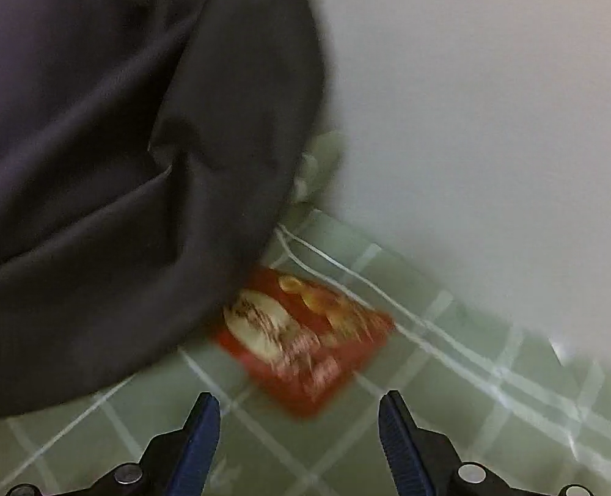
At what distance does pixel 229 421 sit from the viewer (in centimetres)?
13.2

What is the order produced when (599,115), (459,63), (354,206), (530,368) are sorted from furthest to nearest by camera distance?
(354,206), (530,368), (459,63), (599,115)

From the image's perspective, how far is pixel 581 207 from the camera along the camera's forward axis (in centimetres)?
10.0

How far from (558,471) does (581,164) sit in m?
0.113

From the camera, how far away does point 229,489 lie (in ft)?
0.368

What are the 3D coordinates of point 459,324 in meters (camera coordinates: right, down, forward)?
(0.071, 0.034, 0.162)

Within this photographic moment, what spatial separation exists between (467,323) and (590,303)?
2.44 inches

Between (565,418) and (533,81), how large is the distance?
12.7 centimetres

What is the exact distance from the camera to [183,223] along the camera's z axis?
0.139 m

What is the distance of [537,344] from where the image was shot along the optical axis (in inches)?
5.51

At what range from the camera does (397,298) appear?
0.582 ft

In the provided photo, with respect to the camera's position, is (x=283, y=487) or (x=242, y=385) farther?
(x=242, y=385)

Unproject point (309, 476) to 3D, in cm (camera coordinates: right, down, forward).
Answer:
(0.2, 8.1, 11.7)

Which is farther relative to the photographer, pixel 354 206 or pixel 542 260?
pixel 354 206

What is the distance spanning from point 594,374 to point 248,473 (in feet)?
0.482

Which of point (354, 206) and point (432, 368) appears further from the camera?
point (354, 206)

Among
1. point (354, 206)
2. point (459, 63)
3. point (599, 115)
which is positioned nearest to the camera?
point (599, 115)

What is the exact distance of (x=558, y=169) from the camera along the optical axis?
0.102 metres

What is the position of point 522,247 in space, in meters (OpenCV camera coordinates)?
(0.082, -0.003, 0.128)

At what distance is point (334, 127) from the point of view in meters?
0.171

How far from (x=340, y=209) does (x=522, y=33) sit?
136 mm

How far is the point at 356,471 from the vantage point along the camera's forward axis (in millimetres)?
118

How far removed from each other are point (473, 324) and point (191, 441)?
0.435ft
